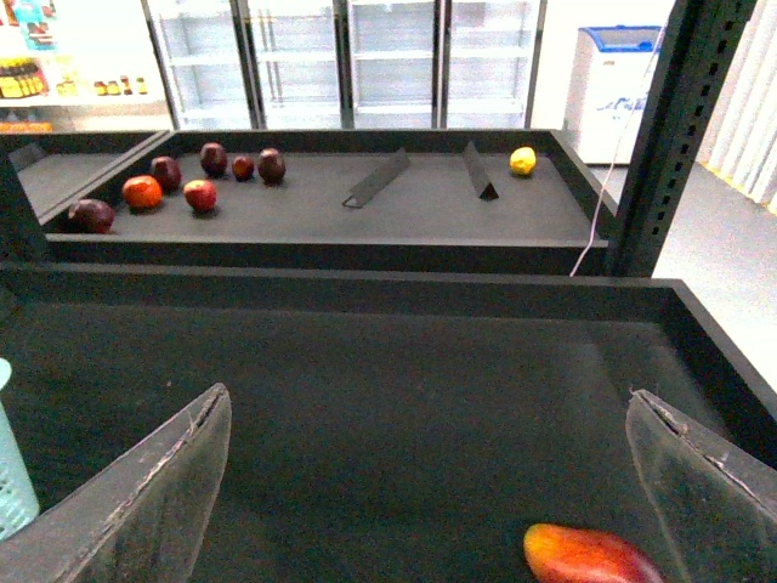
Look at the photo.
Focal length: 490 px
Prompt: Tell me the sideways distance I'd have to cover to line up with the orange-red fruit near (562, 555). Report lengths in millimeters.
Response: right: 150

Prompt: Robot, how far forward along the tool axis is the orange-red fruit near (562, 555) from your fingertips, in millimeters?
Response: 186

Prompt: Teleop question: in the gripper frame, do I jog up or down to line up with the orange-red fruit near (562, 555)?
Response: down

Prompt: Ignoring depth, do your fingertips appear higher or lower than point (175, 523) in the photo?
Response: higher

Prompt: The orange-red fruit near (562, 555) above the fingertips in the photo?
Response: no

